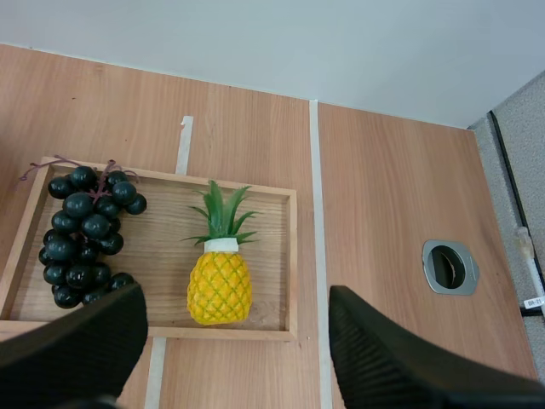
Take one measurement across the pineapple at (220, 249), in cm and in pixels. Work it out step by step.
True size ≈ 11.0 cm
Opposite edges: (216, 323), (224, 202)
Apparent size = √((224 - 216)² + (323 - 202)²) = 121 px
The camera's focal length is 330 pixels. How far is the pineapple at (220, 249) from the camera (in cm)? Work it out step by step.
Distance from the camera = focal length × true size / apparent size = 330 × 11.0 / 121 = 30.0 cm
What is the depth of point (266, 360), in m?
0.327
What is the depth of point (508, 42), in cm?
37.3
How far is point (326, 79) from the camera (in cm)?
42.7
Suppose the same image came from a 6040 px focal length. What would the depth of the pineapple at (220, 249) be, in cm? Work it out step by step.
Distance from the camera = focal length × true size / apparent size = 6040 × 11.0 / 121 = 549.1 cm
